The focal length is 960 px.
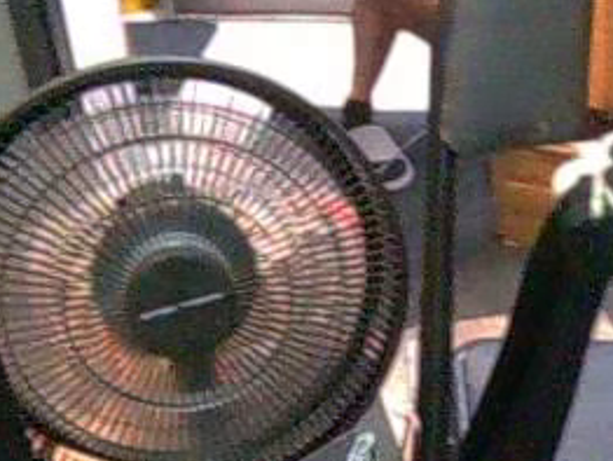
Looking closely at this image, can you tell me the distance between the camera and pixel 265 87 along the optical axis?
2.177 feet

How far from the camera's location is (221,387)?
722 millimetres

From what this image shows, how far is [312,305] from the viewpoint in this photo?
713 mm

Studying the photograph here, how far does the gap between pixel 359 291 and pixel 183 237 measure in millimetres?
133

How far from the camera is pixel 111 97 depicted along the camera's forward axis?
0.644 meters

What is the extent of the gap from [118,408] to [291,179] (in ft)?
0.699

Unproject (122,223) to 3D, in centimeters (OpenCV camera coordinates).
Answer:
(-12.3, -0.3, 67.4)

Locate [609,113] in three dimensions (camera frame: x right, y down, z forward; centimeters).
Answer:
(17.5, -6.7, 54.6)

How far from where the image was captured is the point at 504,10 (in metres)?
0.569

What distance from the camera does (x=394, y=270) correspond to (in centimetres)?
70.9

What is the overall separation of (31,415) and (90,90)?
0.783ft

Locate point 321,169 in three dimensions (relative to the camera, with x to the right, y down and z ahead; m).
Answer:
(0.013, -0.042, 0.686)

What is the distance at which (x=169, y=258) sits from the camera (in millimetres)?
681

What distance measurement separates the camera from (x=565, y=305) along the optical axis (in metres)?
0.374

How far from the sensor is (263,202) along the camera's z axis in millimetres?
688
